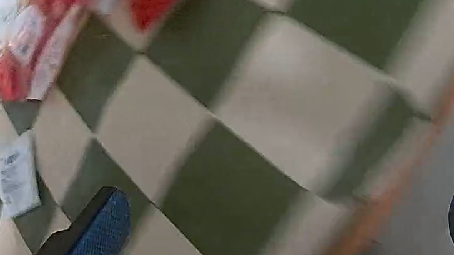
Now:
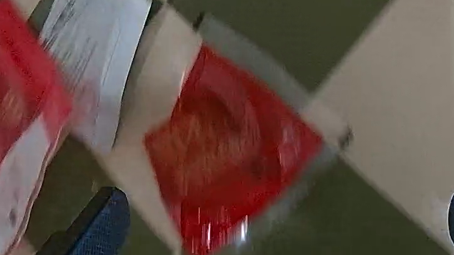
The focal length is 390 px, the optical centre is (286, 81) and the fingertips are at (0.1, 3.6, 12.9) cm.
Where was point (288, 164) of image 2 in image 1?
out of view
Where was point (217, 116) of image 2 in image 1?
out of view
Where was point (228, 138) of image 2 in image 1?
out of view
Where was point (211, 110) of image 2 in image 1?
out of view
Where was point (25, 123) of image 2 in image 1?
[64, 14]
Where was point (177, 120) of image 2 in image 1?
out of view
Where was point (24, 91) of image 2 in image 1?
out of view
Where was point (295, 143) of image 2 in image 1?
out of view
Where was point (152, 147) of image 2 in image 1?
out of view
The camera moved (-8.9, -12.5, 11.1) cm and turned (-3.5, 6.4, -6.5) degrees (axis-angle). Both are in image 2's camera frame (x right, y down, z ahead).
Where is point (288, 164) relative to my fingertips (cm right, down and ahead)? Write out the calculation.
In image 1: out of view, so can't triangulate
Estimated depth: about 13.7 cm
Right of the camera = (x - centre x) * depth / focal length = (288 - 286) * 13.7 / 390 = 0.1 cm
Down from the camera = (y - centre y) * depth / focal length = (164 - 81) * 13.7 / 390 = 2.9 cm
From the fingertips = (right, down, depth) - fingertips = (0.1, 2.9, 13.7) - (0.1, 3.6, 12.9) = (0.0, -0.7, 0.8) cm
Would closing now pinch that exact spot? maybe
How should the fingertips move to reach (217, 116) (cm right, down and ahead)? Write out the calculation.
In image 1: out of view, so can't triangulate
Estimated depth: about 14.6 cm
Right of the camera = (x - centre x) * depth / focal length = (217 - 286) * 14.6 / 390 = -2.6 cm
Down from the camera = (y - centre y) * depth / focal length = (116 - 81) * 14.6 / 390 = 1.3 cm
From the fingertips = (right, down, depth) - fingertips = (-2.6, 1.3, 14.6) - (0.1, 3.6, 12.9) = (-2.7, -2.3, 1.7) cm
Would closing now pinch that exact spot? no
